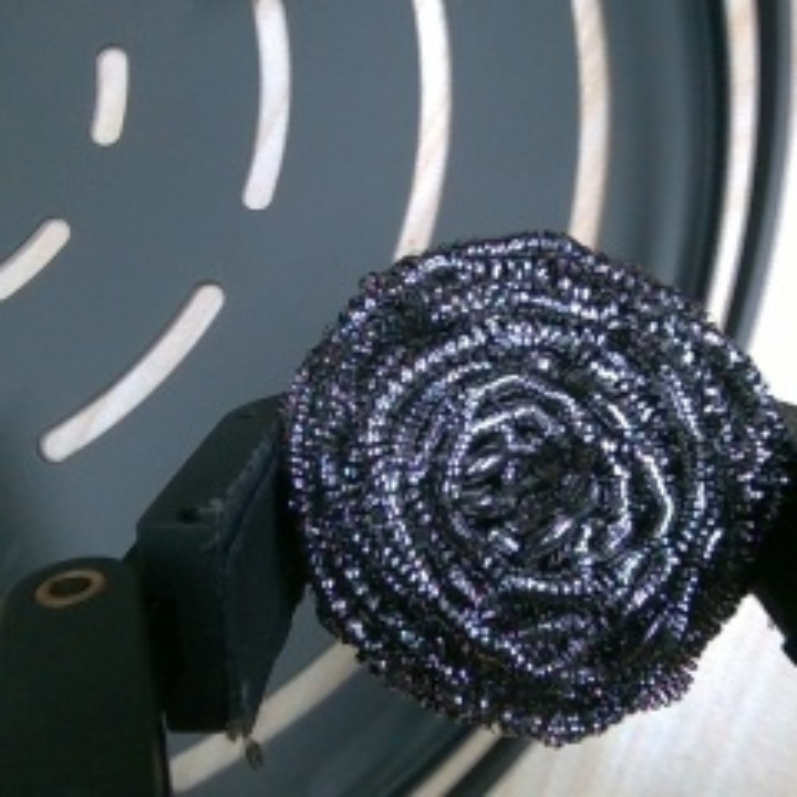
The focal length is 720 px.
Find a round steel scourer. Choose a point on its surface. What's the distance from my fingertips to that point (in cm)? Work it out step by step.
Where the fingertips would meet: at (516, 446), depth ≈ 11.4 cm
Round steel scourer: at (536, 433), depth ≈ 7.7 cm
Forward = object depth - fingertip depth = 7.7 - 11.4 = -3.7 cm
Right of the fingertips ≈ -0.1 cm
Down from the fingertips ≈ -0.4 cm
Distance = sqrt(forward^2 + right^2 + down^2) = sqrt((-3.7)^2 + (-0.1)^2 + (-0.4)^2) = 3.7 cm
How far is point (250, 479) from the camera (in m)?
0.08
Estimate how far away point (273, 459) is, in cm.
8.4
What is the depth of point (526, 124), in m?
0.18
